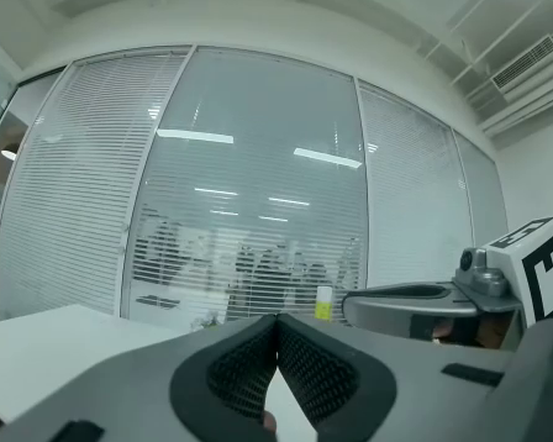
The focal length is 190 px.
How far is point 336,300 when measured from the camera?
769 mm

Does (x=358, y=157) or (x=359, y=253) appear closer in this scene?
(x=359, y=253)

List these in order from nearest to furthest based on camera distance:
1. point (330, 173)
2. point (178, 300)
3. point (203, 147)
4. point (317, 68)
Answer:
point (178, 300)
point (203, 147)
point (330, 173)
point (317, 68)

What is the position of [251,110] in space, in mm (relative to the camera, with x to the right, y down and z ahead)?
(-125, -564, 866)

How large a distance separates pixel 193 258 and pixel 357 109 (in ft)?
4.026

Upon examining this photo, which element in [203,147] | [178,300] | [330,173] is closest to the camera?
[178,300]

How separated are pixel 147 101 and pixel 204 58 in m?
0.447

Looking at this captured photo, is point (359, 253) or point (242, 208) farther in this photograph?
point (359, 253)

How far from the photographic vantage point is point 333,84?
1.021m

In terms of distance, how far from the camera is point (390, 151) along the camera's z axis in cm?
100.1

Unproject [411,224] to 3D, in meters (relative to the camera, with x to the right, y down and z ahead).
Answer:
(0.771, 0.013, 0.935)

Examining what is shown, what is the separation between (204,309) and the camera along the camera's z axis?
2.175 feet

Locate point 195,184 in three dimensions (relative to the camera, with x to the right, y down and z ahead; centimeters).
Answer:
(-34.3, -15.7, 74.6)

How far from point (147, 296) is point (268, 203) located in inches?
25.21

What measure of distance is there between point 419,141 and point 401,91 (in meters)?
0.466

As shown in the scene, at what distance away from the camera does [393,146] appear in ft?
3.334

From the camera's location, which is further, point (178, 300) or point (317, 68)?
point (317, 68)

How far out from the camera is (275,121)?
2.884 ft

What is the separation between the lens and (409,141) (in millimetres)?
1067

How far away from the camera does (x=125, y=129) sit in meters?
0.721

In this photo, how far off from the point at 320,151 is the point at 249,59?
74.8 centimetres

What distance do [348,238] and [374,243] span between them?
149 mm

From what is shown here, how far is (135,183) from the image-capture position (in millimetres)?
680
